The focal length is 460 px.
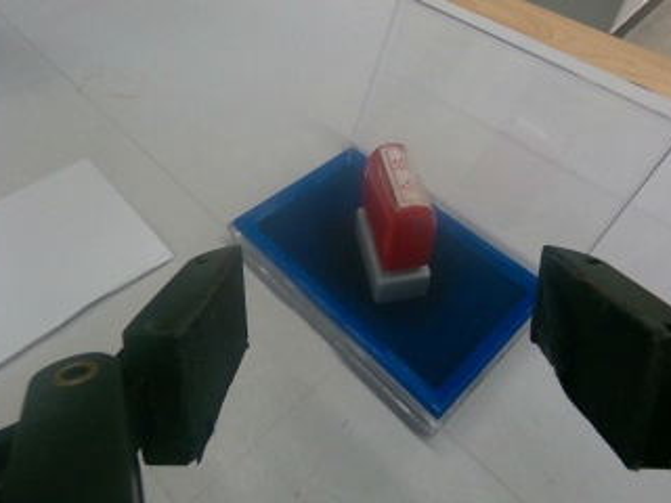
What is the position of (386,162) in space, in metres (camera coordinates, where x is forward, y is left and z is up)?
(0.181, -0.020, 0.035)

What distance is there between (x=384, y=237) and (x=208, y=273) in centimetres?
10.0

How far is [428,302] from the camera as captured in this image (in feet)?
0.661

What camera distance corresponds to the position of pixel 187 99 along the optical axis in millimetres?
317

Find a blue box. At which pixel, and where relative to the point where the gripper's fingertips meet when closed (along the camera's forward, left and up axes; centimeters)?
(477,309), offset (8.7, -5.0, -1.9)

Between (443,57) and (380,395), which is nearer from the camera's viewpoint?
(380,395)

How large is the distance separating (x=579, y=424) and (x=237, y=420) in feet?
0.461

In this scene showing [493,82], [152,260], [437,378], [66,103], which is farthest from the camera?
[66,103]

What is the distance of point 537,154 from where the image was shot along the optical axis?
0.717 feet

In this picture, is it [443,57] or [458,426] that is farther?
[443,57]

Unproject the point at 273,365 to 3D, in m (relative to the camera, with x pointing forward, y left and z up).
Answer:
(0.200, 0.027, -0.050)

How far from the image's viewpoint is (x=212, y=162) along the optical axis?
0.279 meters

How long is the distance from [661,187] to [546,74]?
136 millimetres

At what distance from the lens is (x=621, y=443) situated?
73mm

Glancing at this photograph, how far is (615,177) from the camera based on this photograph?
0.621ft

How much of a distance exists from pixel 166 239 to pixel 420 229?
14.0cm

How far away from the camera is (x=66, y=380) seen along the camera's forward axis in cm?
6.6

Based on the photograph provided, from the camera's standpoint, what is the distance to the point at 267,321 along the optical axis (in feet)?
0.699
